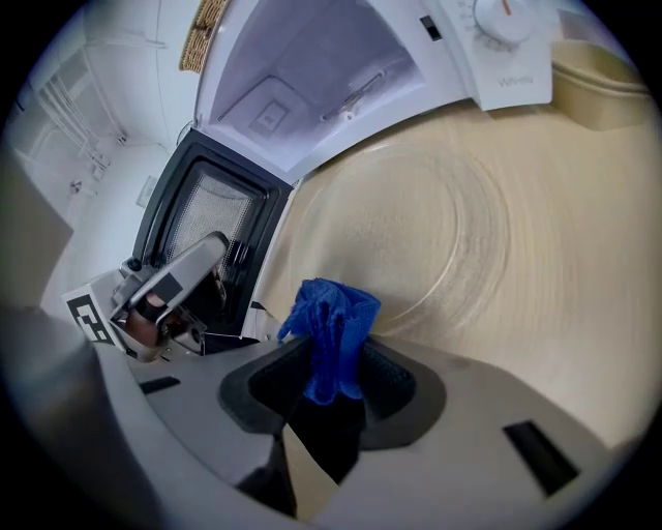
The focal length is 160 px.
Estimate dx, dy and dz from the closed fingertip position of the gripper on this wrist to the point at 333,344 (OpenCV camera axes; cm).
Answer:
(0.7, -0.2, -1.7)

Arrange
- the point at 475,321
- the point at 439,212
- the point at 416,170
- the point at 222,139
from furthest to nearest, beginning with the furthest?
the point at 222,139, the point at 416,170, the point at 439,212, the point at 475,321

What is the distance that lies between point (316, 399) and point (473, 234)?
0.518ft

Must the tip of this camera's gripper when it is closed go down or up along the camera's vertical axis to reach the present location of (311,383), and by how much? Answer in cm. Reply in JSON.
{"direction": "down", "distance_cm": 3.0}

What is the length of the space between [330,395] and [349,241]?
0.464 ft

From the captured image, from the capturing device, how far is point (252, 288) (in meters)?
0.298

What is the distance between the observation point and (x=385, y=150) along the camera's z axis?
0.575 feet

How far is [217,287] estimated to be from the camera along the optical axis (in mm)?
162

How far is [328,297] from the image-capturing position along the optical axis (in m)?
0.099

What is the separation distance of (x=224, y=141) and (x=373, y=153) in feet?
0.856

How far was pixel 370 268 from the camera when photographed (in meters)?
0.141

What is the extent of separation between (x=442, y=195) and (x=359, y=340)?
0.130 m

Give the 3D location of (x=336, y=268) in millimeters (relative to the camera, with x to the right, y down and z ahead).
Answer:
(3, 8, 171)

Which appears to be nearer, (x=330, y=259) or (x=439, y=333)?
(x=439, y=333)

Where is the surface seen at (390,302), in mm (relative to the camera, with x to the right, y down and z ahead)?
(44, 33, 118)

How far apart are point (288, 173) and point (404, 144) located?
229mm

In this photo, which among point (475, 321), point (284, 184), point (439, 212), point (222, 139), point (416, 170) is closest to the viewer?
point (475, 321)

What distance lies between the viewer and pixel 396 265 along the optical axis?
0.408ft

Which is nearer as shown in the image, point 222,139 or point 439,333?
point 439,333

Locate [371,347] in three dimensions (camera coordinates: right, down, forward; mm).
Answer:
(20, 46, 77)

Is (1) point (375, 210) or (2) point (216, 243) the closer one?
(2) point (216, 243)

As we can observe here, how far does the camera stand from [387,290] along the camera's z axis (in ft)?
0.405

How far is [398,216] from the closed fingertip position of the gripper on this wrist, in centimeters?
11.9

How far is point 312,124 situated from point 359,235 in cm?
35.7

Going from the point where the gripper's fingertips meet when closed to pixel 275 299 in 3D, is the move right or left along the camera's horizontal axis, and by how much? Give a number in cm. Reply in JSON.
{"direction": "left", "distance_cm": 9.1}

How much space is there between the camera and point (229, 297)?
10.81 inches

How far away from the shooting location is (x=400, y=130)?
16.6 cm
